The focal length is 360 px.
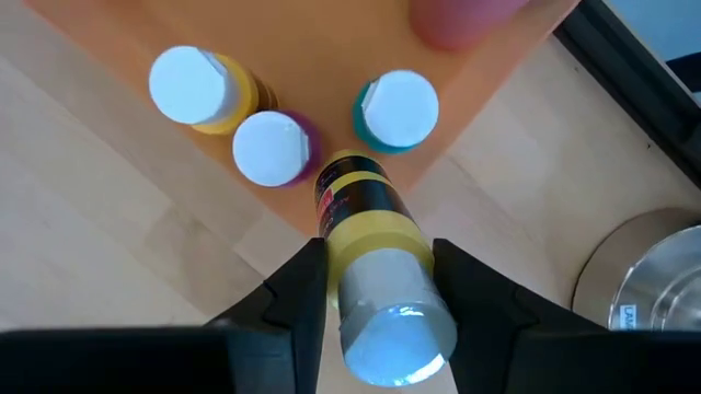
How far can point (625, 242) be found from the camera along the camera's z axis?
0.226 metres

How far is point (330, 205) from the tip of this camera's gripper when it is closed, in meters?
0.025

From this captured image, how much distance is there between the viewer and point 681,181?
0.235 meters

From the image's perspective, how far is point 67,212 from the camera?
0.758 feet

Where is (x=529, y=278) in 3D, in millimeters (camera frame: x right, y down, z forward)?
(124, 58, 243)

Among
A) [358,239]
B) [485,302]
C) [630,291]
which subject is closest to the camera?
[485,302]

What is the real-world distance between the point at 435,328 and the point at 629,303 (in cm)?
20.5

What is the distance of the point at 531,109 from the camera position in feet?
0.746

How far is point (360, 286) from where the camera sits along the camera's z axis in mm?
84

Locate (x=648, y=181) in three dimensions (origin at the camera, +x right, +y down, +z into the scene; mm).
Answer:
(200, -9, 235)

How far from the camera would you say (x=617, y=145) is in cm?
23.1

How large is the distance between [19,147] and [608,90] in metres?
0.377

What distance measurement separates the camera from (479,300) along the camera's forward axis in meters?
0.071

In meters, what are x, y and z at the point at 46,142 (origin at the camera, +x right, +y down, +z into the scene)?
(-0.193, -0.033, 0.225)

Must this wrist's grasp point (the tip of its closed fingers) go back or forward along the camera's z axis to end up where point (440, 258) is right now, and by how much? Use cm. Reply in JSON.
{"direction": "back", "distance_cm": 1.7}

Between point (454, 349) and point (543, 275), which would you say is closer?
point (454, 349)

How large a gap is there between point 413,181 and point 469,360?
160 mm

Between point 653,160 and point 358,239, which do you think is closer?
point 358,239

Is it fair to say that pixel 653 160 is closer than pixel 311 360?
No

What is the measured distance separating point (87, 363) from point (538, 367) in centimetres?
5.9

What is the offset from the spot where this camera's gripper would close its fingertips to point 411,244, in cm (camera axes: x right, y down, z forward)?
(0.6, -0.5, -1.4)

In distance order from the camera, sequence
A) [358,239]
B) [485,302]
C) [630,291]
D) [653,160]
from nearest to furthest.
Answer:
[485,302] < [358,239] < [630,291] < [653,160]

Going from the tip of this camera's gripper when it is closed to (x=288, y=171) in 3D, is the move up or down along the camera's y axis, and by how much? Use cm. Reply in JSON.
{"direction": "up", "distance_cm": 2.7}

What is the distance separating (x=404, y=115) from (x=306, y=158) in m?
0.039

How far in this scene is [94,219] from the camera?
0.232 meters

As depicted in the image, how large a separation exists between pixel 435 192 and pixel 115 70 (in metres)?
0.216

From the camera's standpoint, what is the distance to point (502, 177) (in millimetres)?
233
